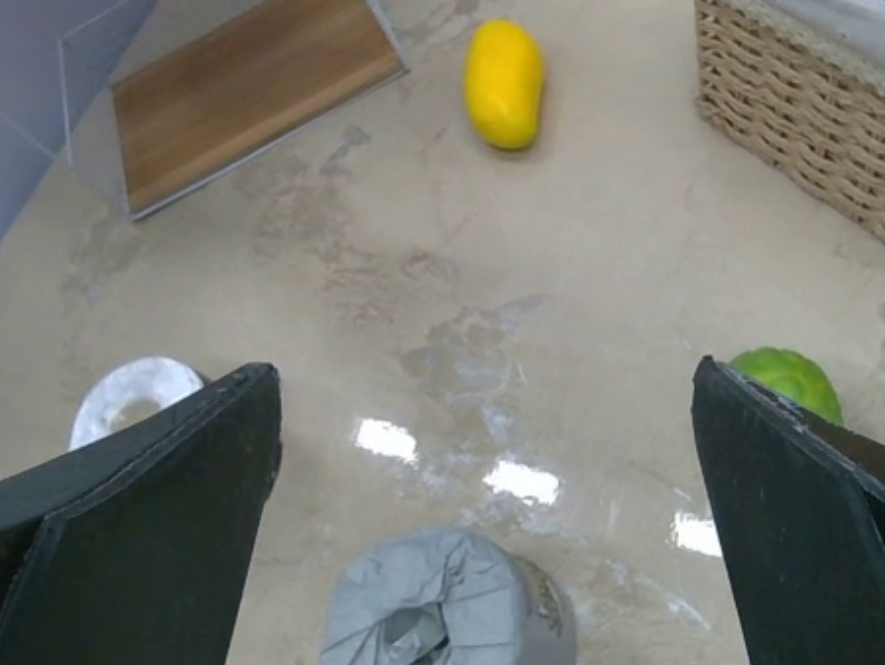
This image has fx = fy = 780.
Suppose the picture is drawn on a screen starting at its bottom row. Which shows up first, the yellow mango or the cream roll seen at 136,396? Answer: The cream roll.
Which side of the yellow mango is the midpoint between the cream roll seen at 136,396 and the yellow mango, right or left? Answer: Left.
If the camera were pointing due north, would the cream roll seen at 136,396 be east or west of the dark grey roll seen at 445,636? Answer: West.
Compared with the right side of the image, does the left side show less or more of the wicker fruit basket seen at 868,174? Answer: Less.
If the two objects were actually the same size, which would look smaller in the image, the yellow mango or the dark grey roll seen at 445,636? Answer: The yellow mango.
